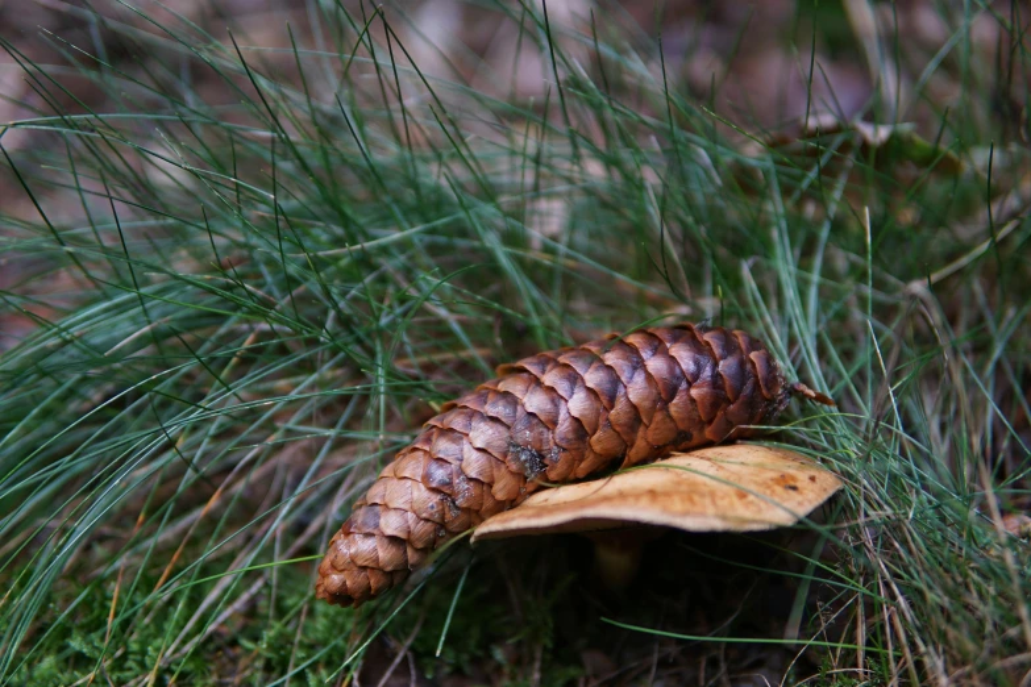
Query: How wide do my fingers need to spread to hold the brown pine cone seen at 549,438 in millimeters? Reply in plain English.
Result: Around 31 mm, I'd say.
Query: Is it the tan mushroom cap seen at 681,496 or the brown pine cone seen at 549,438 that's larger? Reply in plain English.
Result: The bigger one is the brown pine cone.
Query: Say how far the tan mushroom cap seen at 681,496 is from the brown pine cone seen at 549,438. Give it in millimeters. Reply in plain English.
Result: approx 41 mm
